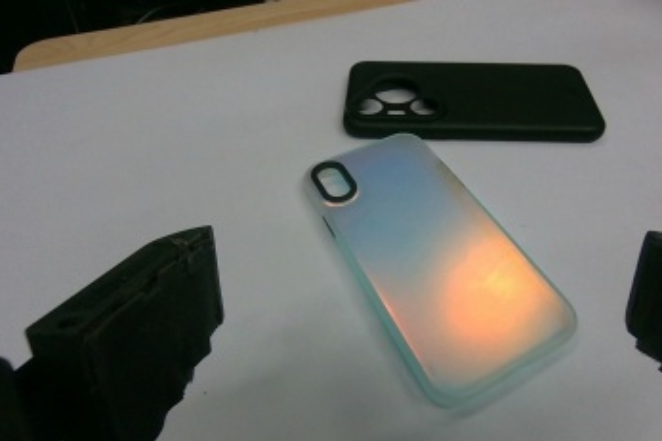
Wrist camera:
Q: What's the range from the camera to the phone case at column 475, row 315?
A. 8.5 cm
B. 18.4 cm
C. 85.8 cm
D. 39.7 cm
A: B
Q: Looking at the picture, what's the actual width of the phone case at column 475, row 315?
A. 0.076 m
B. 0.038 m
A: A
